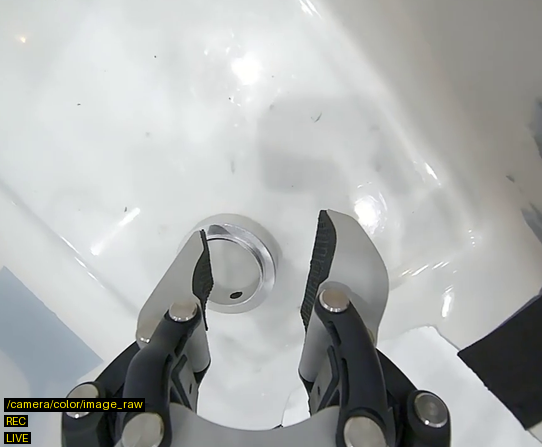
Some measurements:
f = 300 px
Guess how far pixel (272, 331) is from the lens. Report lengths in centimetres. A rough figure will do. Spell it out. seventeen centimetres
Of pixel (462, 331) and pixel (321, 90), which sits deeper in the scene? pixel (462, 331)
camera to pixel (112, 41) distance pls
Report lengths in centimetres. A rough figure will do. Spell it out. thirteen centimetres
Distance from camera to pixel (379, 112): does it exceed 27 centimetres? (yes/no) no
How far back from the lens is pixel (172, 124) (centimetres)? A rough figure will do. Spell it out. fourteen centimetres
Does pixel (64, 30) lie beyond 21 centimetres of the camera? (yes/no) no
